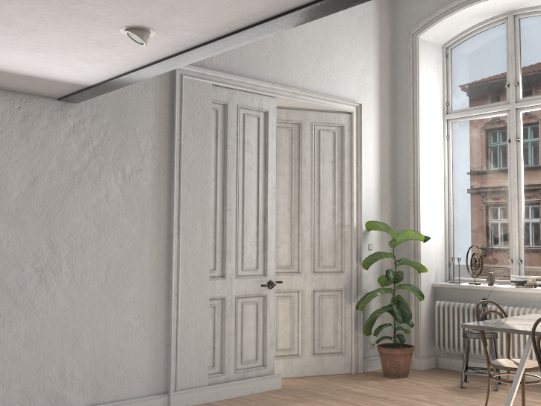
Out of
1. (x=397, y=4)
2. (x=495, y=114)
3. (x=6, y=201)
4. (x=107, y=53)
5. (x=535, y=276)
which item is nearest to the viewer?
(x=107, y=53)

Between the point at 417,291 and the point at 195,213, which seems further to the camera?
the point at 417,291

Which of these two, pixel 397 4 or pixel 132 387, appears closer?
pixel 132 387

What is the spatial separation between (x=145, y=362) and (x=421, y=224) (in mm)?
3451

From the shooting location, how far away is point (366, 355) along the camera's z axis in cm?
718

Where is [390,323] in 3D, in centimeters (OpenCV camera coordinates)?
(127, 128, 696)

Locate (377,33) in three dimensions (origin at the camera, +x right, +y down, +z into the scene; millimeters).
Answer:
(1238, -1955, 7548)

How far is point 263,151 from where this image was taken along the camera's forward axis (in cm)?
641

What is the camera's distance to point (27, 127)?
194 inches

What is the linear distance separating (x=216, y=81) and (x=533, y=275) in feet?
12.5

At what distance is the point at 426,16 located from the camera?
737cm

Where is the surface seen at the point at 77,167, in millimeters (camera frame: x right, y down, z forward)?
(-1473, -272, 5158)

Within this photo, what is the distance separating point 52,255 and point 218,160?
1731 mm

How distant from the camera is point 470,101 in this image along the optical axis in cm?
747

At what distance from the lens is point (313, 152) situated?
278 inches

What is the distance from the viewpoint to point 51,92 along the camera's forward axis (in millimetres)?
4877

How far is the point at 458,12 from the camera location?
706cm

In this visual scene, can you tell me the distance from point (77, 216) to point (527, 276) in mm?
4394

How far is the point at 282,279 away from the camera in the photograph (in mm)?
6871

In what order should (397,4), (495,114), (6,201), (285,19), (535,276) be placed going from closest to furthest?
(285,19), (6,201), (535,276), (495,114), (397,4)

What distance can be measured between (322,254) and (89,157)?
2.82 m

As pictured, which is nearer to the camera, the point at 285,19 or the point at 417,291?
the point at 285,19

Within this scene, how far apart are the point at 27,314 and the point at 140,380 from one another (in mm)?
1098
